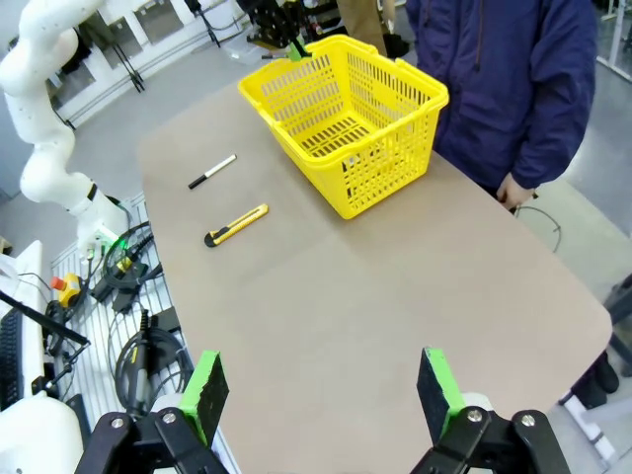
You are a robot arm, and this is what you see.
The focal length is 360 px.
Let me know the depth of the bench @ (394,287).
Answer:
Roughly 55.4 centimeters from the viewpoint.
Where along the depth axis is the point at (617,304), counting from the camera?
Answer:
It's 99.4 centimeters away.
Which sits in front relative to the camera, the point at (357,436) or the point at (616,275)?
Answer:
Pretty sure it's the point at (357,436).
